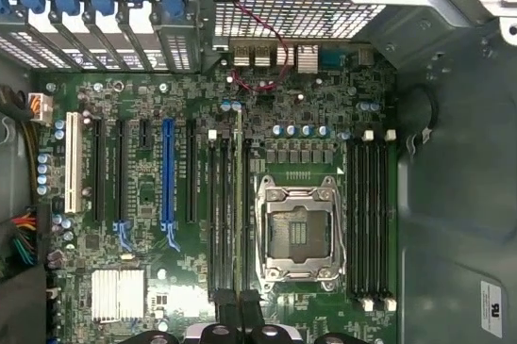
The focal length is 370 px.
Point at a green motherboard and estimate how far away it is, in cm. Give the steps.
Pixel: (120, 253)
Endpoints: (54, 212), (348, 199)
Size in pixels = sqrt((348 - 54)^2 + (212 - 199)^2) = 294 px
Actual size ≈ 26.1 cm
Distance from the camera = focal length * actual size / size in pixels = 370 * 26.1 / 294 = 32.8 cm
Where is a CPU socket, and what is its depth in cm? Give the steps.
Pixel: (298, 219)
Endpoints: (300, 187), (300, 281)
Size in pixels = 281 - 187 = 94 px
Actual size ≈ 8.3 cm
Distance from the camera = focal length * actual size / size in pixels = 370 * 8.3 / 94 = 32.7 cm
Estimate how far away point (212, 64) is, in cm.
33.5
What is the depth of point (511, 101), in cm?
20.5
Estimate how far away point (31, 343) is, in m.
0.278
